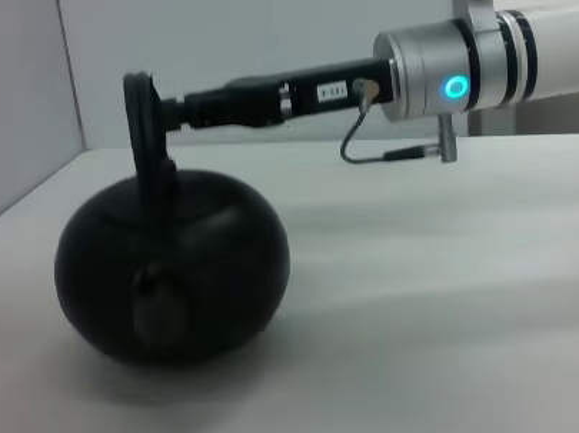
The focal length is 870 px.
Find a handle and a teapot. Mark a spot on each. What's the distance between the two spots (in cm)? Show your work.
Handle: pixel (149, 145), depth ≈ 45.8 cm
Teapot: pixel (173, 266), depth ≈ 43.1 cm
Gap in the image plane ≈ 6.4 cm
Depth gap = 45.8 − 43.1 = 2.7 cm
Straight-line distance = √(gap in the image plane² + depth gap²) = √(6.4² + 2.7²) = 6.9 cm
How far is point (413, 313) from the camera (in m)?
0.524
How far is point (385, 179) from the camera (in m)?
0.745
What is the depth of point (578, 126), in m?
1.939
